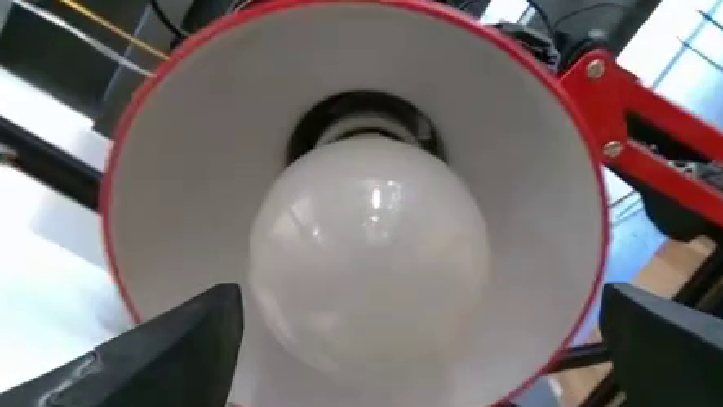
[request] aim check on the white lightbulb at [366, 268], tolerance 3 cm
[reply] yes
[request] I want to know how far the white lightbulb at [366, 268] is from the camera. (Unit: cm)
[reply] 13 cm
